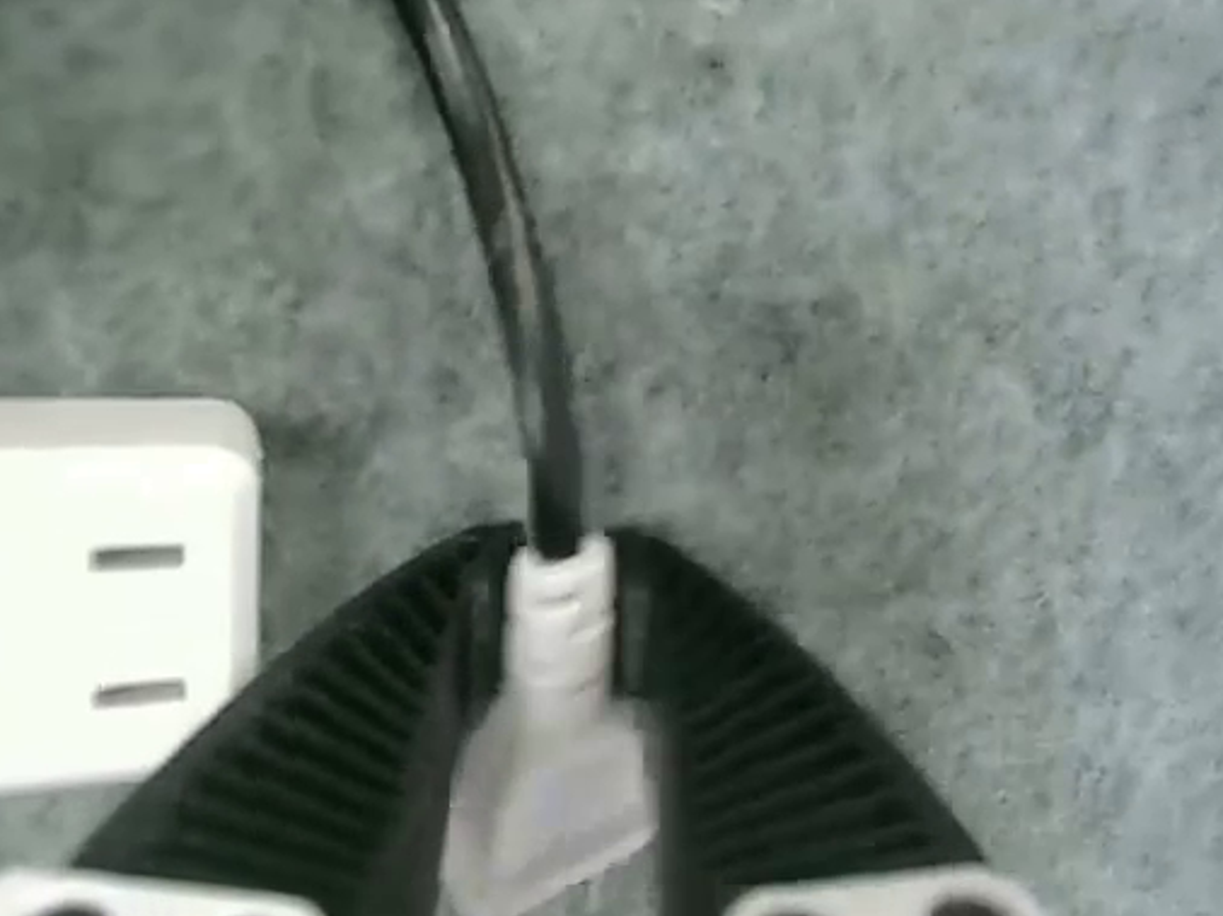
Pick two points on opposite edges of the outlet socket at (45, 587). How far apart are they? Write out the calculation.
Physical span ≈ 3.2 cm
Edges: (45, 399), (45, 786)
Apparent span = 786 − 399 = 387 px
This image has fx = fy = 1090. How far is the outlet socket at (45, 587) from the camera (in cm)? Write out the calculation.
Distance from the camera = focal length × physical span ÷ apparent span = 1090 × 3.2 ÷ 387 = 9.0 cm
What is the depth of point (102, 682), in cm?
8.9
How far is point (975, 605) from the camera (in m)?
0.142
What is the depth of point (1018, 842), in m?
0.154
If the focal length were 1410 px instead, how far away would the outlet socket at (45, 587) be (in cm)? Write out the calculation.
Distance from the camera = focal length × physical span ÷ apparent span = 1410 × 3.2 ÷ 387 = 11.7 cm
